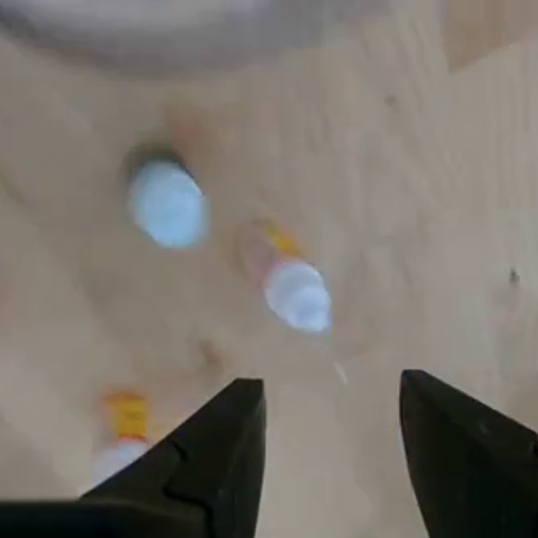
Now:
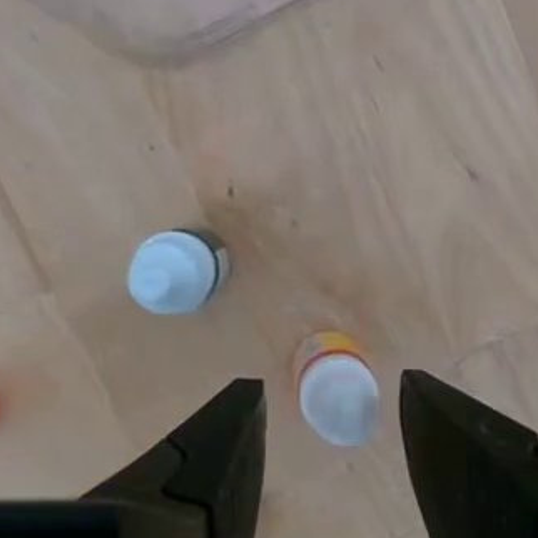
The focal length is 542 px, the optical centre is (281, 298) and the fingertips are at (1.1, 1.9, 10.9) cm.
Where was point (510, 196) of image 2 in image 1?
[414, 117]
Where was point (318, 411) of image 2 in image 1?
[287, 309]
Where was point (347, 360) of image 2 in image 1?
[303, 267]
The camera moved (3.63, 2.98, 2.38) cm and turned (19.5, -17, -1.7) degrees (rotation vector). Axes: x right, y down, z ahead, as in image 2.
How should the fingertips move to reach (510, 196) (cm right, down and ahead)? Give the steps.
In image 1: (414, 117)
Lens distortion: small
Without the rotation = (414, 117) rotated by (-19.5, 17, 1.7) degrees = (595, 306)
Parallax in y = 306 - 196 = 110 px
Pixels from centre = 306 - 298 = 8 px
Depth = (focal length * move down - pixels from centre * move ahead) / parallax = (542 * 2.98 - 8 * 2.38) / 110 = (1615.16 - 19.04) / 110 = 1596.12 / 110 = 14.5 cm
Right of the camera = (x - centre x) * depth / focal length = (510 - 281) * 14.5 / 542 = 6.1 cm
Down from the camera = (y - centre y) * depth / focal length = (196 - 298) * 14.5 / 542 = -2.7 cm
From the fingertips = (right, down, depth) - fingertips = (6.1, -2.7, 14.5) - (1.1, 1.9, 10.9) = (5.0, -4.6, 3.6) cm
Between the fingers? no
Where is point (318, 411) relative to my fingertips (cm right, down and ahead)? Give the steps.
In image 1: (287, 309)
Lens distortion: small
Without the rotation = (287, 309) rotated by (-19.5, 17, 1.7) degrees = (458, 512)
Parallax in x = 458 - 318 = 140 px
Pixels from centre = 458 - 281 = 177 px
Depth = (focal length * move right - pixels from centre * move ahead) / parallax = (542 * 3.63 - 177 * 2.38) / 140 = (1967.46 - 421.26) / 140 = 1546.2 / 140 = 11.0 cm
Right of the camera = (x - centre x) * depth / focal length = (318 - 281) * 11.0 / 542 = 0.8 cm
Down from the camera = (y - centre y) * depth / focal length = (411 - 298) * 11.0 / 542 = 2.3 cm
From the fingertips = (right, down, depth) - fingertips = (0.8, 2.3, 11.0) - (1.1, 1.9, 10.9) = (-0.3, 0.4, 0.1) cm
Between the fingers? yes
